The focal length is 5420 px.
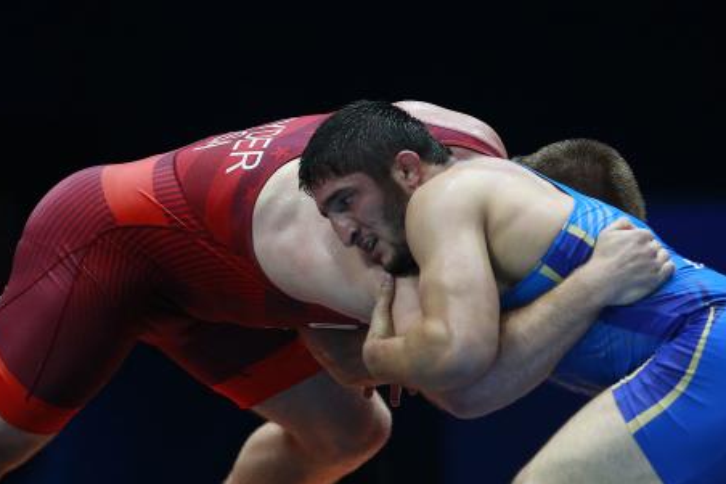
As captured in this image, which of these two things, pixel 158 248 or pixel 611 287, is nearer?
pixel 611 287

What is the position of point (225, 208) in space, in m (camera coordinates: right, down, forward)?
(-0.24, -0.06, 9.36)

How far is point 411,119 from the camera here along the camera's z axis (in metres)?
8.20

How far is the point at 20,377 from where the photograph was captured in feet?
30.7

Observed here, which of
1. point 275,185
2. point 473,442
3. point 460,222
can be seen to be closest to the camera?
point 460,222

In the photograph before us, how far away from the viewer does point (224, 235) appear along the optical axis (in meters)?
9.39

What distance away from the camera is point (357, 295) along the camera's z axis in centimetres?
891

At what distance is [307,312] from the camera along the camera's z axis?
30.9 feet

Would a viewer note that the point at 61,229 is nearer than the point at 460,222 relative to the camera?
No

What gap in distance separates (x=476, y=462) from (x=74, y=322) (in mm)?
9322

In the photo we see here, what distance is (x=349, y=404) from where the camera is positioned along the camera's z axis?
10.0 meters

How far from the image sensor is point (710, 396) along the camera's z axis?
7712 mm

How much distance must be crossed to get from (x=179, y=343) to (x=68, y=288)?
0.57m

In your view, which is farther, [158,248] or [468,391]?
[158,248]

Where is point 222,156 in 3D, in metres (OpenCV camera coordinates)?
(-0.25, -0.15, 9.52)

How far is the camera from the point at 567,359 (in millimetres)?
8090

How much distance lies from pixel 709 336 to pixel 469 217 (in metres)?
0.41

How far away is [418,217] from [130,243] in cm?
192

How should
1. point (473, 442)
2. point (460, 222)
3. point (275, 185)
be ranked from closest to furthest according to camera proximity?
1. point (460, 222)
2. point (275, 185)
3. point (473, 442)

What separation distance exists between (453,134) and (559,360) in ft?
4.06

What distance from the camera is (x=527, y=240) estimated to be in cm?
784

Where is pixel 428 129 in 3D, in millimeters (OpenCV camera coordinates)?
(103, -178, 8588)

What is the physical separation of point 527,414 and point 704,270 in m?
10.4
